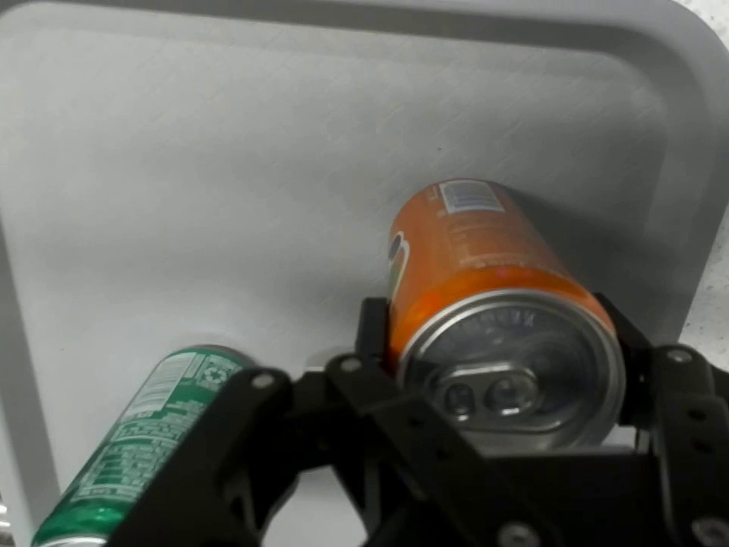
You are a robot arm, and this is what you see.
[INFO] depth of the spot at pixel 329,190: 22 centimetres.
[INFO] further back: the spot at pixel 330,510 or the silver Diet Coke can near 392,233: Not in view.
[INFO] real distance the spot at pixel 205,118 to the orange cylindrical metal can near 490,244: 13 centimetres.
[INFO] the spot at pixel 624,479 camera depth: 9 centimetres.
